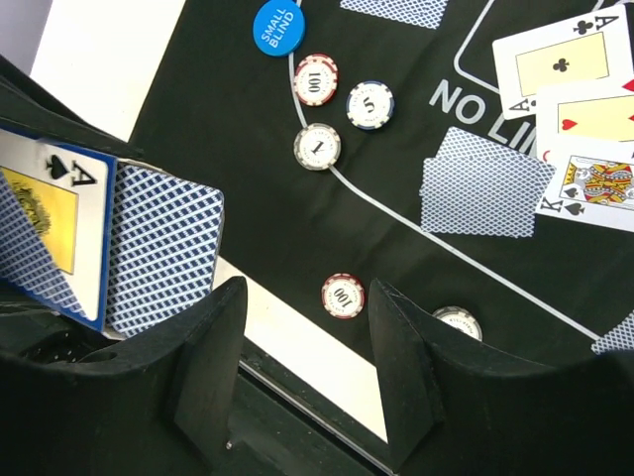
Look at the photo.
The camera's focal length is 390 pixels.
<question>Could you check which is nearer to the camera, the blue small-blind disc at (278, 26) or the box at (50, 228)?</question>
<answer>The box</answer>
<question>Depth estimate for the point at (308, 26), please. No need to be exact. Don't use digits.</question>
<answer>Thirty-five centimetres</answer>
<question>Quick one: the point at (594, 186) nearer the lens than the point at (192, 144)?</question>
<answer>Yes</answer>
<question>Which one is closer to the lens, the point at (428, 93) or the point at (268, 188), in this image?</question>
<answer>The point at (428, 93)</answer>
